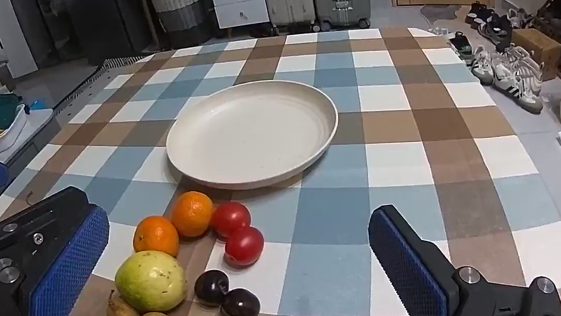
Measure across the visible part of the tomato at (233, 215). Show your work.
Real span ≈ 3.3 cm
Edges: (212, 227), (247, 208)
Span in pixels = √((247 - 212)² + (227 - 208)²) = 40 px
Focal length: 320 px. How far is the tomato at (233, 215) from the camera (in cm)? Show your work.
Depth = focal length × real span / span in pixels = 320 × 3.3 / 40 = 26.4 cm
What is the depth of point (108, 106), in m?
0.56
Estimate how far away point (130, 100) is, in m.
0.55
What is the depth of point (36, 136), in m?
0.79
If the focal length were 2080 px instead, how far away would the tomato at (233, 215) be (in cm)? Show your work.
Depth = focal length × real span / span in pixels = 2080 × 3.3 / 40 = 171.6 cm
